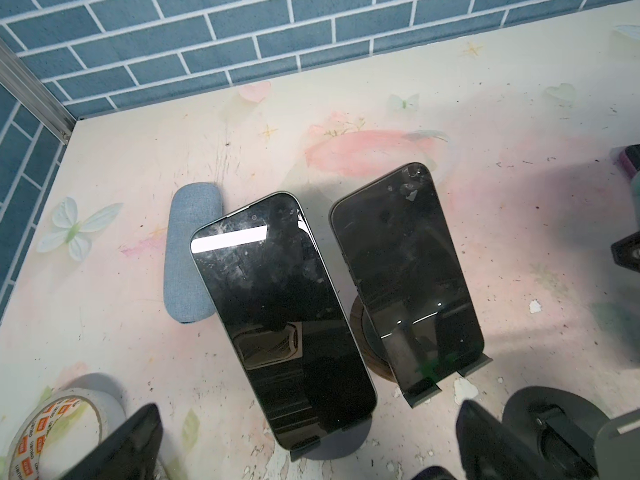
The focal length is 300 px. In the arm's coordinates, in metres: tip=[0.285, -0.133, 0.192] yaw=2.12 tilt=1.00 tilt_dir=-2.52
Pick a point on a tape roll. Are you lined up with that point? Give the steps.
Tape roll: at (67, 404)
Where the gripper would land if lowered vertically: (323, 422)
Offset right in the picture ≈ -0.247 m
Offset up in the picture ≈ 0.019 m
Picture right, in the arm's axes = (cos(yaw), sin(yaw)) = (cos(2.12), sin(2.12)) = (-0.522, 0.853)
Picture up, in the arm's axes = (-sin(yaw), cos(yaw)) = (-0.853, -0.522)
Move = offset right × picture right + offset up × picture up = -0.247 × (-0.522, 0.853) + 0.019 × (-0.853, -0.522) = (0.113, -0.221) m
New position = tip + move = (0.285, -0.133) + (0.113, -0.221) = (0.398, -0.354) m
Length of the move = √(0.113² + (-0.221)²) = 0.248 m
Lined up (within 0.02 m)? 0.248 ≥ 0.02, so no
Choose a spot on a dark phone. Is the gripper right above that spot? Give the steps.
Dark phone: at (260, 264)
Where the gripper would land if lowered vertically: (323, 422)
Offset right in the picture ≈ -0.031 m
Offset up in the picture ≈ 0.076 m
Picture right, in the arm's axes = (cos(yaw), sin(yaw)) = (cos(2.12), sin(2.12)) = (-0.522, 0.853)
Picture up, in the arm's axes = (-sin(yaw), cos(yaw)) = (-0.853, -0.522)
Move = offset right × picture right + offset up × picture up = -0.031 × (-0.522, 0.853) + 0.076 × (-0.853, -0.522) = (-0.049, -0.066) m
New position = tip + move = (0.285, -0.133) + (-0.049, -0.066) = (0.236, -0.199) m
Length of the move = √((-0.049)² + (-0.066)²) = 0.082 m
Lined up (within 0.02 m)? 0.082 ≥ 0.02, so no
